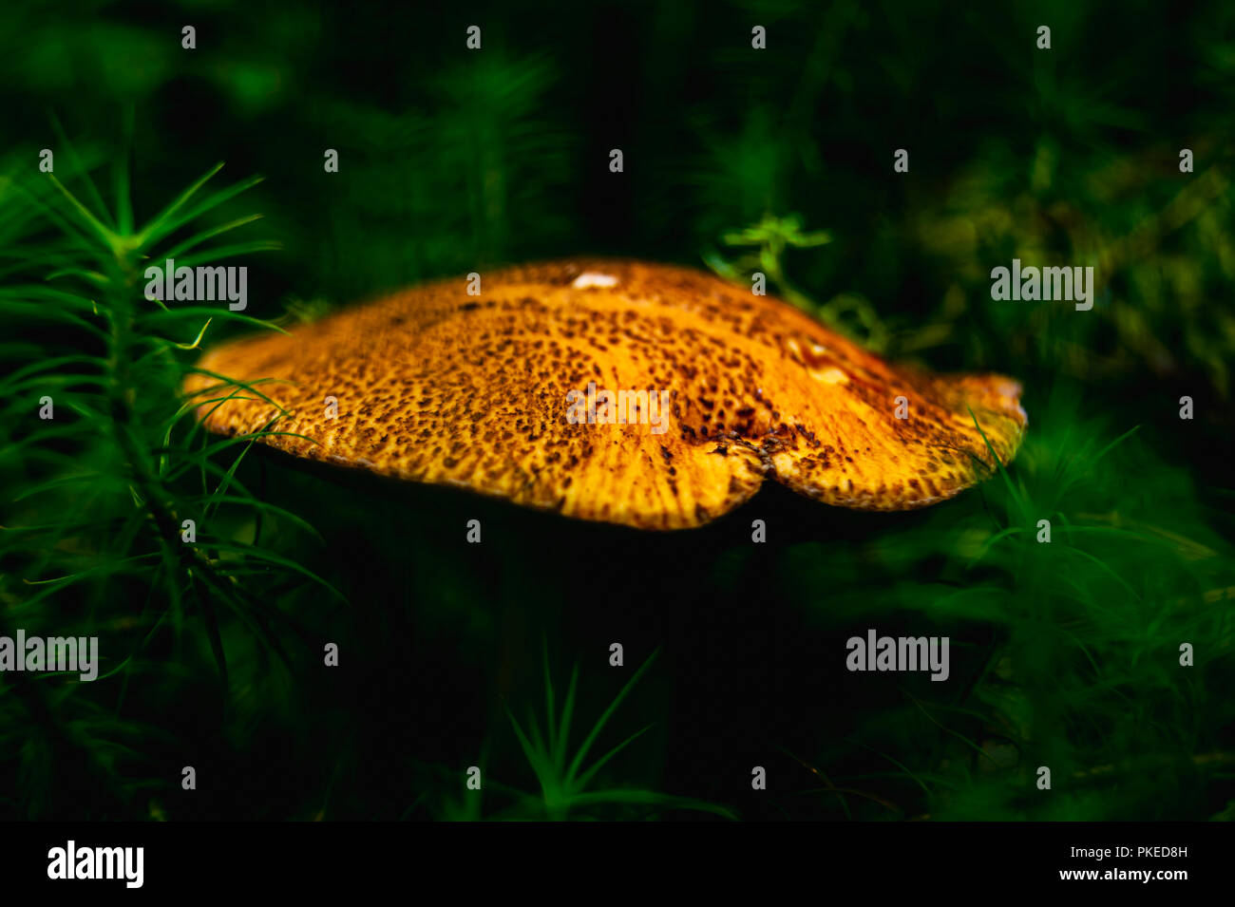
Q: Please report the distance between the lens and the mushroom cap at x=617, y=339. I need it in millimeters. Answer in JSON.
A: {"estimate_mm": 86}
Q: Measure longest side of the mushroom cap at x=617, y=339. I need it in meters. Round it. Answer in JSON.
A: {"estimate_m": 0.08}
